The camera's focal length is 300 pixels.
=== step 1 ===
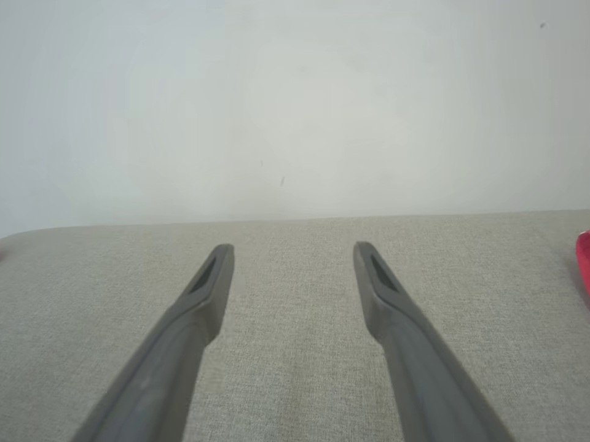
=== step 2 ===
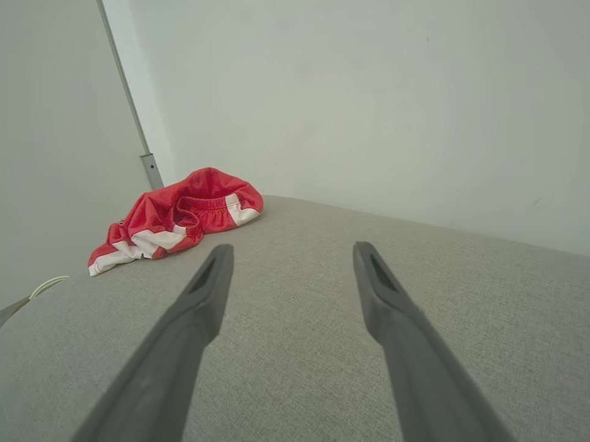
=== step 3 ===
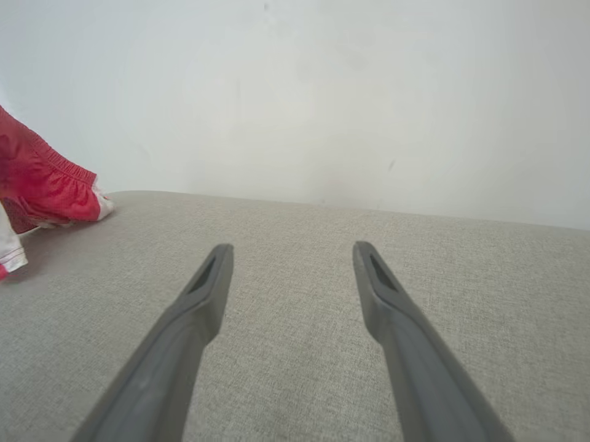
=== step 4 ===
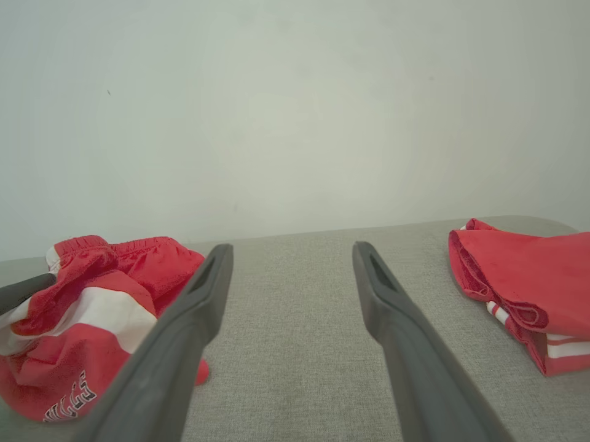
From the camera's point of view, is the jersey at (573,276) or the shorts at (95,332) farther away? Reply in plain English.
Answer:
It's the jersey.
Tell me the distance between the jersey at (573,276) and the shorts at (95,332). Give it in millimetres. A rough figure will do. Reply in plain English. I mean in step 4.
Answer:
The distance is about 368 mm.
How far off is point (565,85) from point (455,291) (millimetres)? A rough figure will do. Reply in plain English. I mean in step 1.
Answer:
They're about 365 mm apart.
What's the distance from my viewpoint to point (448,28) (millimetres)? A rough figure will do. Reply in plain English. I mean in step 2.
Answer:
433 mm.
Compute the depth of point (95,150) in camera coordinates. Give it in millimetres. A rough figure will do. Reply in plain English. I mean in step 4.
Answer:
577 mm or so.
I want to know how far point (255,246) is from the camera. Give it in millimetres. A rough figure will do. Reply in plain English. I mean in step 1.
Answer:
Close to 337 mm.
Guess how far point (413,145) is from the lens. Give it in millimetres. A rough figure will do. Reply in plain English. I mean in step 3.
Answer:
That's 429 mm.
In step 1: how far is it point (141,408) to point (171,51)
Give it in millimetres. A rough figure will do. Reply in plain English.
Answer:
It's about 532 mm.
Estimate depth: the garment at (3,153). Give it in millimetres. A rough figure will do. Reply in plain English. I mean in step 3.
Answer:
Approximately 316 mm.
